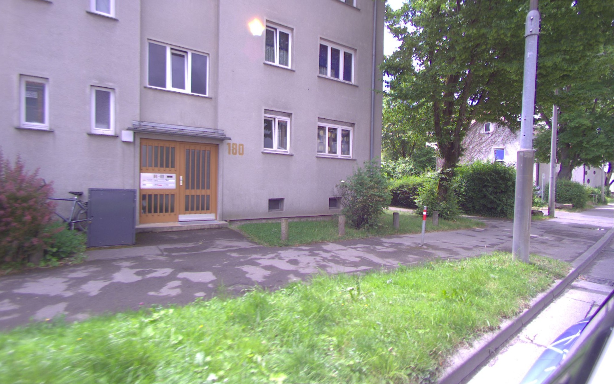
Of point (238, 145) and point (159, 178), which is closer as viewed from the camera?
point (159, 178)

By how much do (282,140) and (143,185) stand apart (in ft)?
15.4

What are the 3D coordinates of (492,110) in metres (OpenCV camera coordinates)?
(8.29, -3.28, 13.84)

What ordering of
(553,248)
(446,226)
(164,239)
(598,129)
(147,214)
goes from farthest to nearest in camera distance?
1. (598,129)
2. (147,214)
3. (446,226)
4. (553,248)
5. (164,239)

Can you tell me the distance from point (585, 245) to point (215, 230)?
9170mm

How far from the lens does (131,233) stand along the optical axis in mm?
6169

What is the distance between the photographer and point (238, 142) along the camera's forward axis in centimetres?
909

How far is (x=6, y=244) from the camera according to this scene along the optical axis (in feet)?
14.4

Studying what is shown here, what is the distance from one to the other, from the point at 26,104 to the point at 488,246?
10.4 meters

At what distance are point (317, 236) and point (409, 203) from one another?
12.1 metres

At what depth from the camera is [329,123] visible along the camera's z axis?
36.2 feet

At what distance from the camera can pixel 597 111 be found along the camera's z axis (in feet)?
74.9

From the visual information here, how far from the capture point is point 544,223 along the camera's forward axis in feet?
40.7

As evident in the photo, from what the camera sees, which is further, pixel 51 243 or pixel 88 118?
pixel 88 118

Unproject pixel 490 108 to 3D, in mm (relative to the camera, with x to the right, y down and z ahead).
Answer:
(8149, -3358, 13805)

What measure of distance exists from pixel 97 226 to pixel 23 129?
2.73 meters

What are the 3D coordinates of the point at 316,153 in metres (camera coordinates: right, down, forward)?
(0.46, -1.13, 10.59)

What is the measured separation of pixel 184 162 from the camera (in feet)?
27.4

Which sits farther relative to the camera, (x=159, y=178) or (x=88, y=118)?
(x=159, y=178)

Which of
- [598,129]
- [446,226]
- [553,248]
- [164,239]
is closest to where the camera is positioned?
[164,239]

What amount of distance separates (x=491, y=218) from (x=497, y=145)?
2286cm

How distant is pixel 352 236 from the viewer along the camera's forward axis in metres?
7.76

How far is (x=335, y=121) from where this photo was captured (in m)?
11.2
